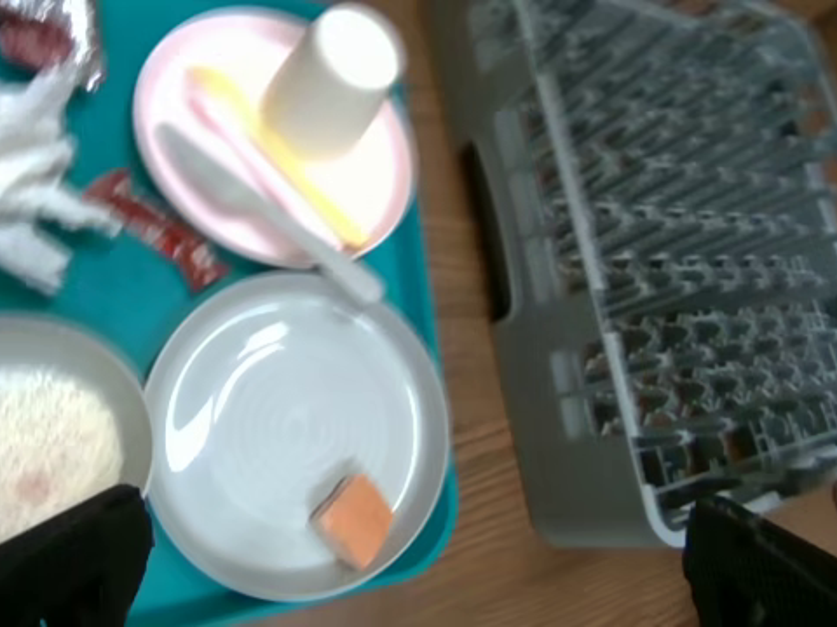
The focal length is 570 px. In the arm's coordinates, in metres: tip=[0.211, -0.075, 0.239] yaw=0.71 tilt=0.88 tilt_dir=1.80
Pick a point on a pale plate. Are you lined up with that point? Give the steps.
Pale plate: at (236, 40)
Spot straight below the gripper: (185, 495)
Gap right in the picture ≈ -0.006 m, ignoring height (the point only appears right of the landing spot because of the viewpoint)
Gap up in the picture ≈ 0.289 m
Picture right, in the arm's axes = (cos(yaw), sin(yaw)) = (cos(0.71), sin(0.71)) = (0.758, 0.652)
Picture up, in the arm's axes = (-sin(yaw), cos(yaw)) = (-0.652, 0.758)
Move = gap right · picture right + gap up · picture up = -0.006 · (0.758, 0.652) + 0.289 · (-0.652, 0.758) = (-0.193, 0.215) m
New position = tip + move = (0.211, -0.075) + (-0.193, 0.215) = (0.018, 0.140) m
Distance to move = √((-0.193)² + 0.215²) = 0.289 m
Lined up (within 0.02 m)? 0.289 ≥ 0.02, so no
